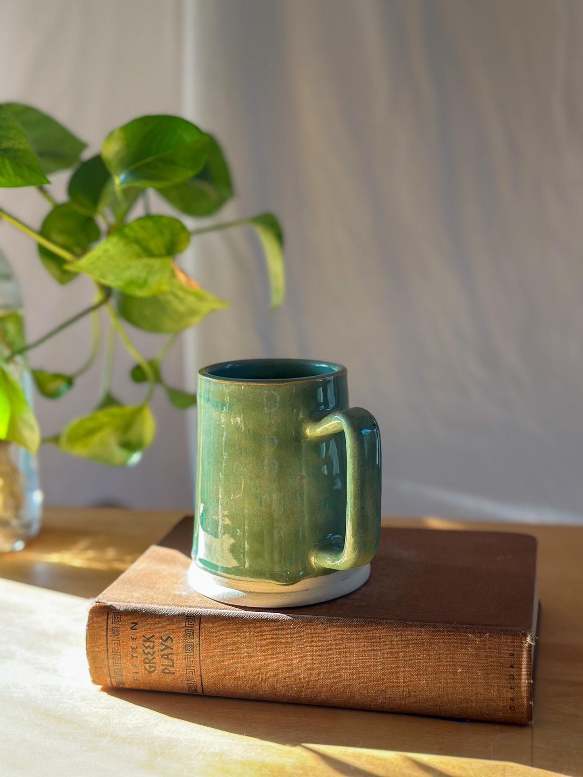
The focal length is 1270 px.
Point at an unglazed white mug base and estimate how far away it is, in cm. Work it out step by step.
Position in the image: (275, 589)
Edge pixels: (194, 589), (367, 580)
Apparent size = √((367 − 194)² + (589 − 580)²) = 173 px
True size ≈ 8.5 cm
Distance from the camera = focal length × true size ÷ apparent size = 1270 × 8.5 ÷ 173 = 62.4 cm
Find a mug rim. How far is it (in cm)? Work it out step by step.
Position in the image: (264, 382)
Edge pixels: (198, 372), (346, 371)
Apparent size = √((346 − 198)² + (372 − 371)²) = 148 px
True size ≈ 7.7 cm
Distance from the camera = focal length × true size ÷ apparent size = 1270 × 7.7 ÷ 148 = 66.1 cm
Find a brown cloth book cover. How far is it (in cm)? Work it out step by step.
Position in the image: (342, 642)
Edge pixels: (87, 636), (535, 627)
Apparent size = √((535 − 87)² + (636 − 627)²) = 448 px
True size ≈ 21.7 cm
Distance from the camera = focal length × true size ÷ apparent size = 1270 × 21.7 ÷ 448 = 61.5 cm
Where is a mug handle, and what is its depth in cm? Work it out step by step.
Position in the image: (354, 486)
Edge pixels: (351, 407), (354, 565)
Apparent size = √((354 − 351)² + (565 − 407)²) = 158 px
True size ≈ 7.4 cm
Distance from the camera = focal length × true size ÷ apparent size = 1270 × 7.4 ÷ 158 = 59.5 cm
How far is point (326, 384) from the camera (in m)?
0.620
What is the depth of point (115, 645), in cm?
62.4
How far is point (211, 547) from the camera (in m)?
0.631
